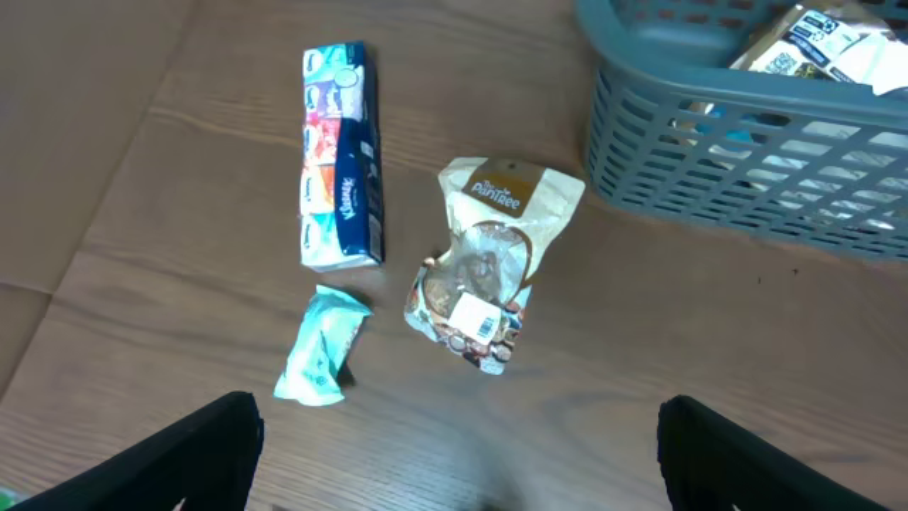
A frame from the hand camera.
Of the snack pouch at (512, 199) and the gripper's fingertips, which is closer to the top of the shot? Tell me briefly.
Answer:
The snack pouch at (512, 199) is closer to the top edge than the gripper's fingertips.
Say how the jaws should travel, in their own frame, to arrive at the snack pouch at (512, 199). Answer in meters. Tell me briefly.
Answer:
Go 0.056 meters right, 0.083 meters down and 0.378 meters forward.
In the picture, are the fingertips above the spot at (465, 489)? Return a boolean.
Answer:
True.
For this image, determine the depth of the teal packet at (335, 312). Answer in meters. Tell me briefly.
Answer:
I'd say 0.460 meters.
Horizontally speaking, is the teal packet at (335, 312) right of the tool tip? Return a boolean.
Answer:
false
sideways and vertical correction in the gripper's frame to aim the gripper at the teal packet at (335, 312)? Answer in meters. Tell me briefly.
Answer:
Go 0.122 meters left and 0.181 meters down.
